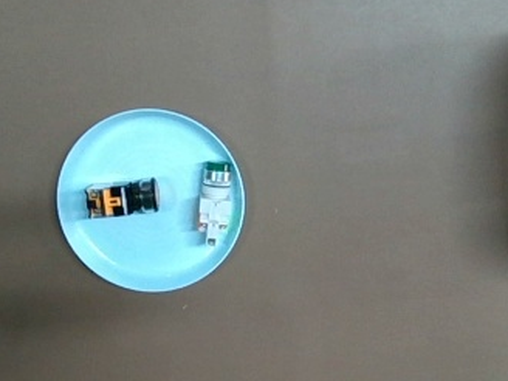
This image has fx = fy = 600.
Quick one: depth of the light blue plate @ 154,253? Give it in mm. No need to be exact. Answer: About 618 millimetres
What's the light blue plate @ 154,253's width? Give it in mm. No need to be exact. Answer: About 184 millimetres
